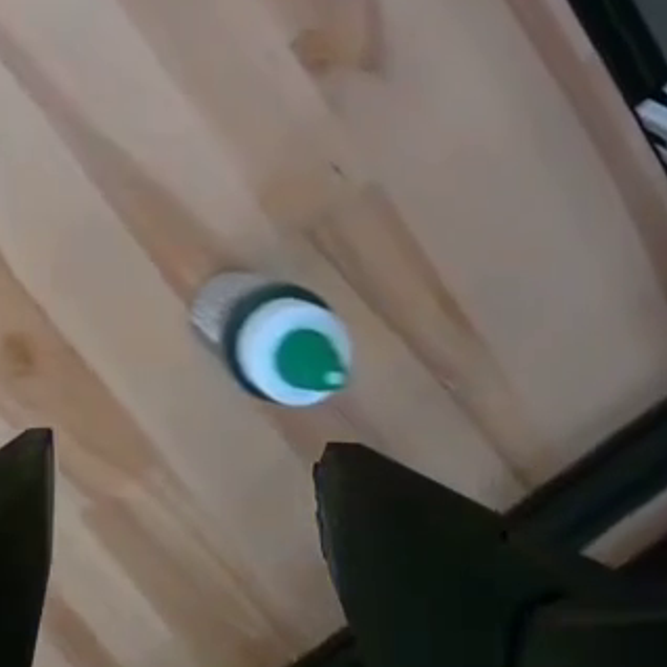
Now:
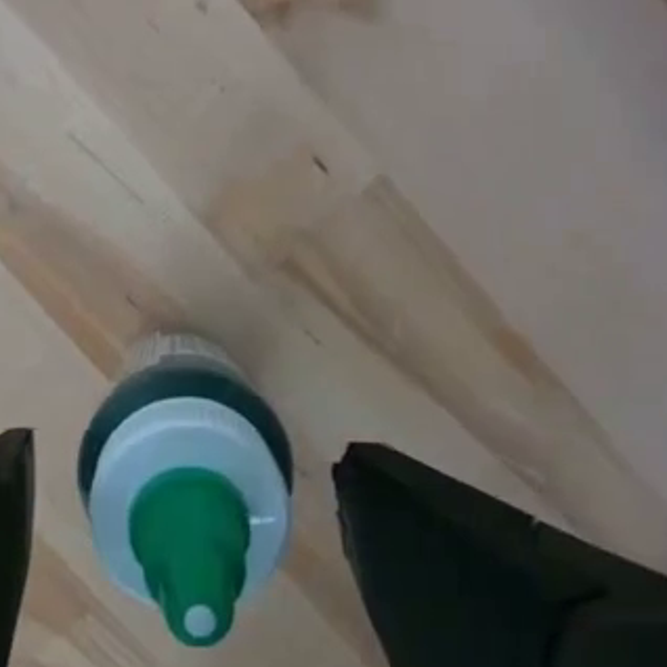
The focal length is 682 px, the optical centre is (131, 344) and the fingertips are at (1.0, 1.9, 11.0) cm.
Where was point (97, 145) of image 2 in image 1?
[194, 144]
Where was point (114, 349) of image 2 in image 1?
[192, 284]
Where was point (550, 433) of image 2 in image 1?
[464, 358]
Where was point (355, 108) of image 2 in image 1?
[363, 135]
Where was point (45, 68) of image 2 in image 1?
[163, 88]
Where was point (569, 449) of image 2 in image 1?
[474, 369]
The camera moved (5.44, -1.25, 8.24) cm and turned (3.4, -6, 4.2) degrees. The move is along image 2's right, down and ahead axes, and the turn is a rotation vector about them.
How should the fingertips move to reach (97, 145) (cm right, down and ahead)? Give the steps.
Same point in image 1: (194, 144)
Lens distortion: small
With the camera's turn undone = (194, 144) rotated by (-3.4, 6, -4.2) degrees = (252, 178)
Parallax in x = 252 - 97 = 155 px
Pixels from centre = 252 - 131 = 121 px
Depth = (focal length * move right - pixels from centre * move ahead) / parallax = (682 * 5.44 - 121 * 8.24) / 155 = (3710.08 - 997.04) / 155 = 2713.04 / 155 = 17.5 cm
Right of the camera = (x - centre x) * depth / focal length = (97 - 131) * 17.5 / 682 = -0.9 cm
Down from the camera = (y - centre y) * depth / focal length = (145 - 344) * 17.5 / 682 = -5.1 cm
From the fingertips = (right, down, depth) - fingertips = (-0.9, -5.1, 17.5) - (1.0, 1.9, 11.0) = (-1.9, -7.0, 6.5) cm
Would closing now pinch that exact spot? no
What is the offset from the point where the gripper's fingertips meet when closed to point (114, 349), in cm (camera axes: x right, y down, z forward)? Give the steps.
Same point in image 1: (192, 284)
Lens distortion: small
With the camera's turn undone = (192, 284) rotated by (-3.4, 6, -4.2) degrees = (261, 317)
Parallax in x = 261 - 114 = 147 px
Pixels from centre = 261 - 131 = 130 px
Depth = (focal length * move right - pixels from centre * move ahead) / parallax = (682 * 5.44 - 130 * 8.24) / 147 = (3710.08 - 1071.2) / 147 = 2638.88 / 147 = 18.0 cm
Right of the camera = (x - centre x) * depth / focal length = (114 - 131) * 18.0 / 682 = -0.4 cm
Down from the camera = (y - centre y) * depth / focal length = (349 - 344) * 18.0 / 682 = 0.1 cm
From the fingertips = (right, down, depth) - fingertips = (-0.4, 0.1, 18.0) - (1.0, 1.9, 11.0) = (-1.4, -1.8, 7.0) cm
Would closing now pinch that exact spot? no
